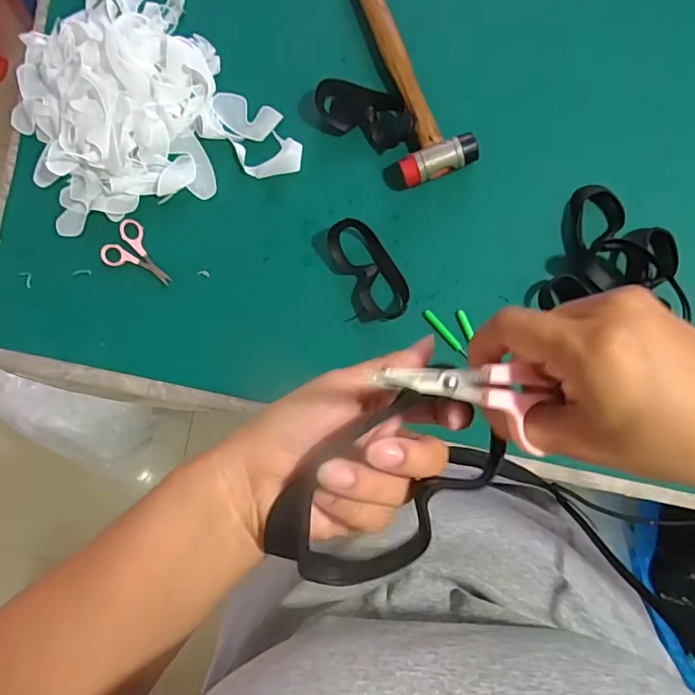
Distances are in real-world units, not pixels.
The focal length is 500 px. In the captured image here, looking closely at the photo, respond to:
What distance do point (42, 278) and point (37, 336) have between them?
0.275ft

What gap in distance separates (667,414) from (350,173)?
0.551m

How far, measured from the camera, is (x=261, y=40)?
0.693m

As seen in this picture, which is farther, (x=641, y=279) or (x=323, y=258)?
(x=323, y=258)

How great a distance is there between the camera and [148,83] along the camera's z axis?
66.2 cm

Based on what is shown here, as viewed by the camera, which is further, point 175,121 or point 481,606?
point 175,121

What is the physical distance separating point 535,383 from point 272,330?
1.609 ft

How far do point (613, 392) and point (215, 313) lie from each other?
0.572m

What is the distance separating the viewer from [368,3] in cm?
64.8

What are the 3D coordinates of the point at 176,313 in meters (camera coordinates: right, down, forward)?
(-0.234, -0.046, 0.685)

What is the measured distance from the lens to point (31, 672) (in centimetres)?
23.6

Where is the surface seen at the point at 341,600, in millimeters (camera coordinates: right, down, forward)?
(-3, 140, 278)

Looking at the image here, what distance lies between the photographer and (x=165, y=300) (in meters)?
0.687

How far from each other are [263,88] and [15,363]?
531mm

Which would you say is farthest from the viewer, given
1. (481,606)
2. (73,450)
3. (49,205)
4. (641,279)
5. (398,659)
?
(73,450)

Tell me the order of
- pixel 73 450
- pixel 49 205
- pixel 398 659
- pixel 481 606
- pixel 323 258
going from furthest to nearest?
pixel 73 450
pixel 49 205
pixel 323 258
pixel 481 606
pixel 398 659

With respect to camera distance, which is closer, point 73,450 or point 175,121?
point 175,121

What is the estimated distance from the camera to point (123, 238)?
701mm

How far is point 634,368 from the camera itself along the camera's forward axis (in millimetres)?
181

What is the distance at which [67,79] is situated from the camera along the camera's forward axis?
69.3cm

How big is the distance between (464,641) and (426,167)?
0.532 m

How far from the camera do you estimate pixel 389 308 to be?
24.78 inches

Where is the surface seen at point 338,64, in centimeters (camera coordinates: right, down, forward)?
(-1.2, -37.6, 66.3)
